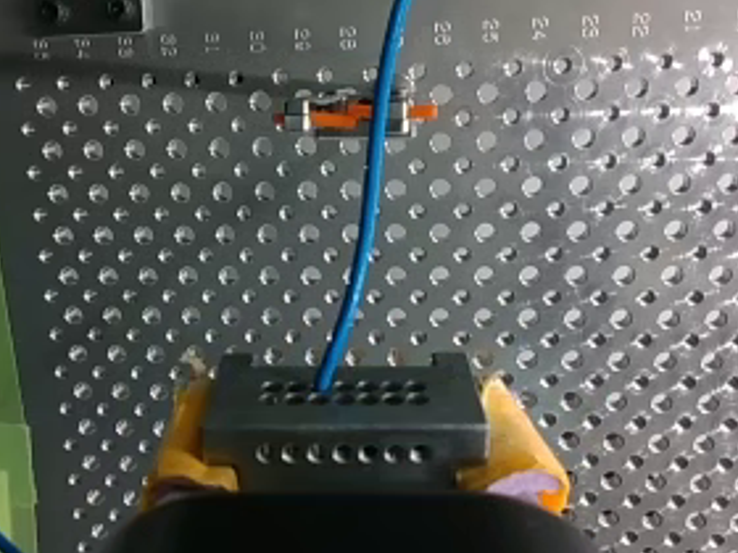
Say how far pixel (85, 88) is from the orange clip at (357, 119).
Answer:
About 211 mm
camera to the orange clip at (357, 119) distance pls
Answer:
About 195 mm
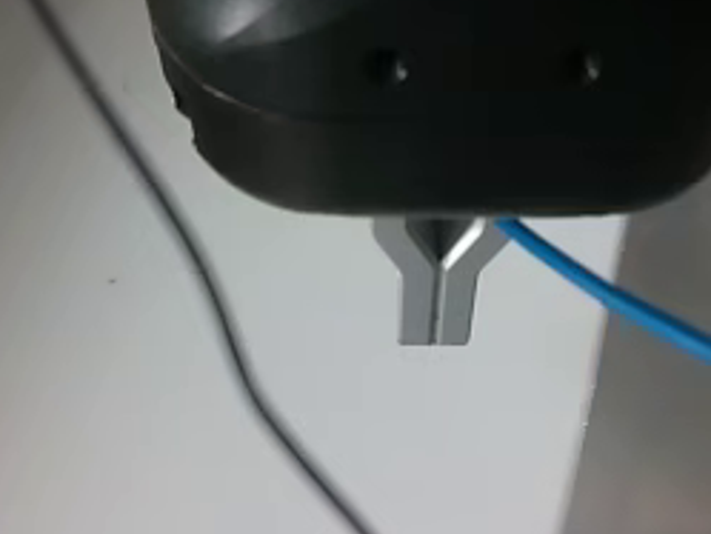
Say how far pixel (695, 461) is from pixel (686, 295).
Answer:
About 53 mm
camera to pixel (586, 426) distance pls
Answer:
About 247 mm
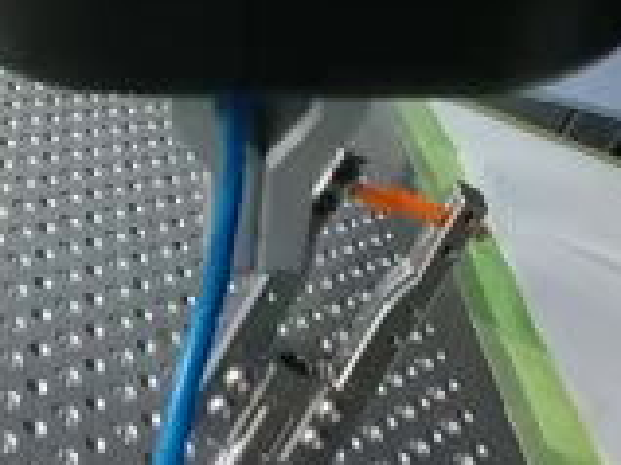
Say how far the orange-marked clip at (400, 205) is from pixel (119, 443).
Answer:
About 194 mm
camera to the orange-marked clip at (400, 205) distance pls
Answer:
About 209 mm
